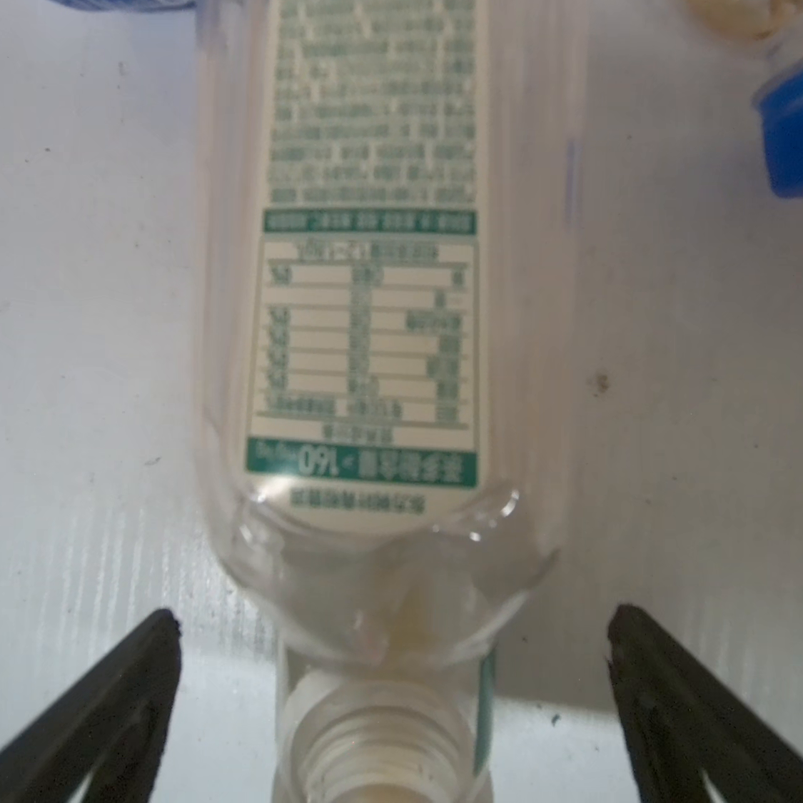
distance from fingertips to the green-and-white label near [367, 405]: 5 cm
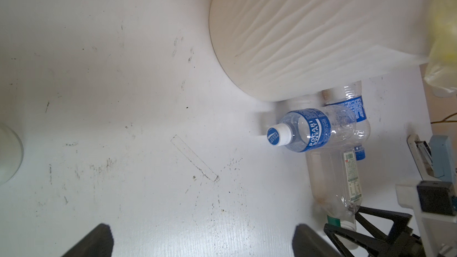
distance from fingertips to the bottle near [308, 128]: 24 cm
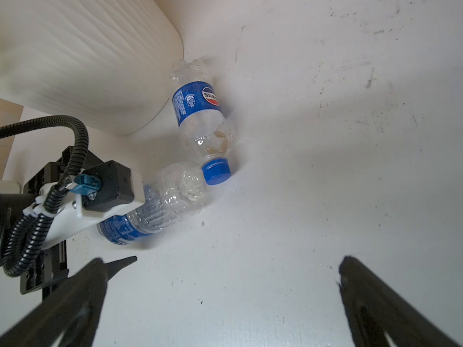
distance from fingertips to the blue label near [195, 97]: 21 cm
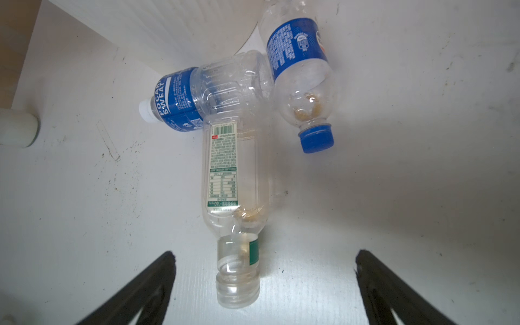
distance from fingertips to the blue label near [295, 42]: 17 cm
